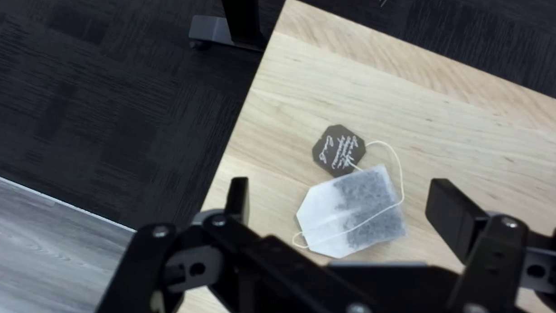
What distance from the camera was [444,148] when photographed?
20.6cm

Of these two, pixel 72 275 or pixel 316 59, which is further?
pixel 72 275

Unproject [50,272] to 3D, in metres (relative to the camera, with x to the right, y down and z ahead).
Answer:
(-0.687, 0.350, 1.001)

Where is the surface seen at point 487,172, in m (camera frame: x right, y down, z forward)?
(0.130, 0.010, 0.206)

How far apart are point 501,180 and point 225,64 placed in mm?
983

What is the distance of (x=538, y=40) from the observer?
1151 mm

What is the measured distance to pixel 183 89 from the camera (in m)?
1.069

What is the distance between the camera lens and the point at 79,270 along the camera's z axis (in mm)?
1003

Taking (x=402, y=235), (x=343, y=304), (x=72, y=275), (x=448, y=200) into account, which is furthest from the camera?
(x=72, y=275)

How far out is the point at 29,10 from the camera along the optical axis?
107.9 centimetres

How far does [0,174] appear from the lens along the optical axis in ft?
3.356

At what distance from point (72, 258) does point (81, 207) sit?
15.3cm

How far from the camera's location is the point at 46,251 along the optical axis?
1.005 m

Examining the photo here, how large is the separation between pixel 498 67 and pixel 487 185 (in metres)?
1.173

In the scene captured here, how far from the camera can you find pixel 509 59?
1144mm

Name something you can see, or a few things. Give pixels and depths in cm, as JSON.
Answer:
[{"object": "teabag", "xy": [350, 210], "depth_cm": 19.6}, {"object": "wooden tabletop", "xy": [460, 137], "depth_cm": 20.7}]

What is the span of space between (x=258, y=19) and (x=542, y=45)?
100.1 centimetres

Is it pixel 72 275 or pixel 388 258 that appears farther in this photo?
pixel 72 275
